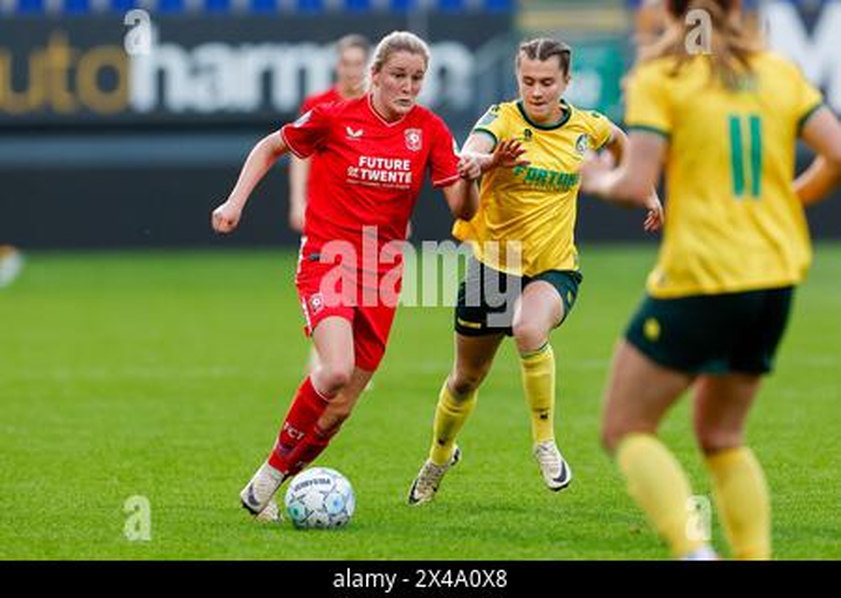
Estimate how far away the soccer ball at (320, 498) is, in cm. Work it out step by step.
Endpoints: (284, 498), (356, 498)
True size ≈ 30.2 cm
Size in pixels = 356 - 284 = 72 px
Focal length ≈ 3620 px
Distance from the camera = focal length * true size / size in pixels = 3620 * 30.2 / 72 = 1518.4 cm
